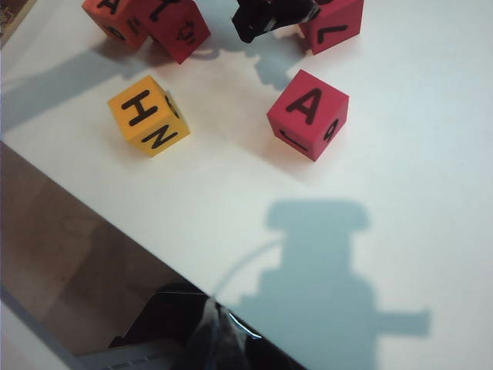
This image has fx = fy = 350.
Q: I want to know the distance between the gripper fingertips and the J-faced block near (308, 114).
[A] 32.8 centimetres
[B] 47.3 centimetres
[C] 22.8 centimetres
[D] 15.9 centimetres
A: C
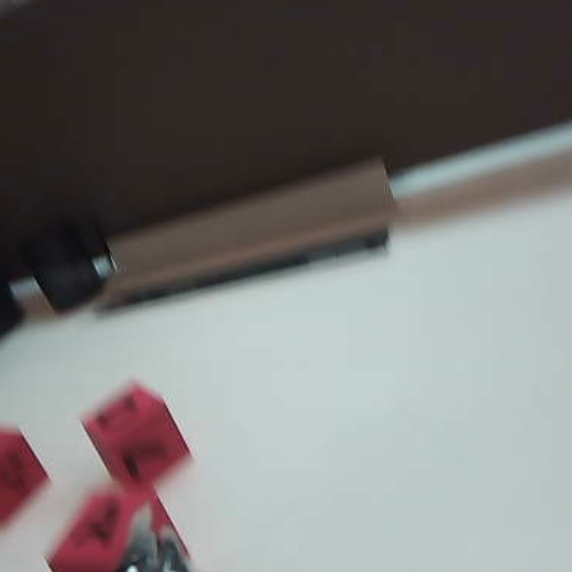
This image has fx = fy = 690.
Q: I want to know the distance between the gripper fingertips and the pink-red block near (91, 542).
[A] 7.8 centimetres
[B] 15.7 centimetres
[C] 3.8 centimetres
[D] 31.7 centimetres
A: D
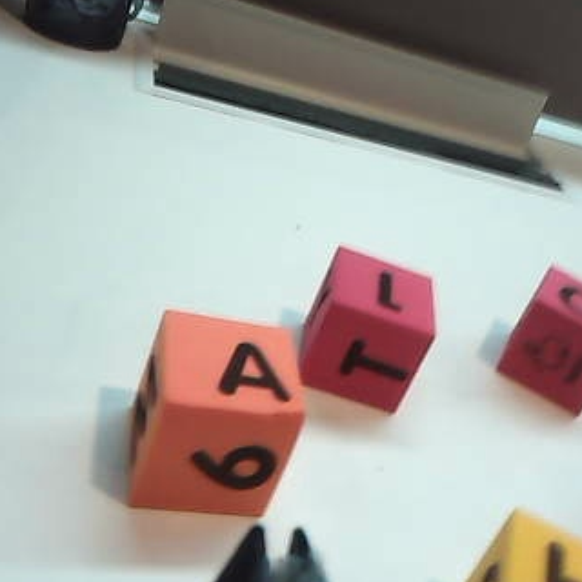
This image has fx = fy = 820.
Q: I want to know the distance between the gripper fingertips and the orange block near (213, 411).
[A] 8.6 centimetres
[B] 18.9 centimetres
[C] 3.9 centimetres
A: B
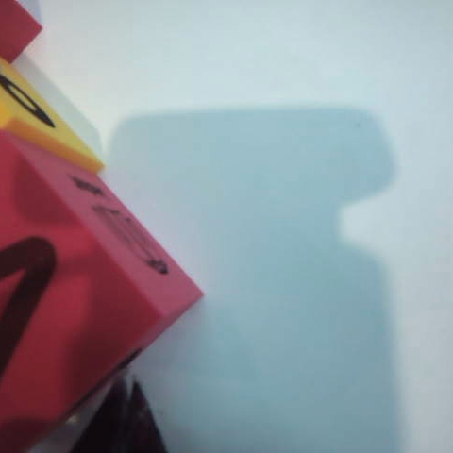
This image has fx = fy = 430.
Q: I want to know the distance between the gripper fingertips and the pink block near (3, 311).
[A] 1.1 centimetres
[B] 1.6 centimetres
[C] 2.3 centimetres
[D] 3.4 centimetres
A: D
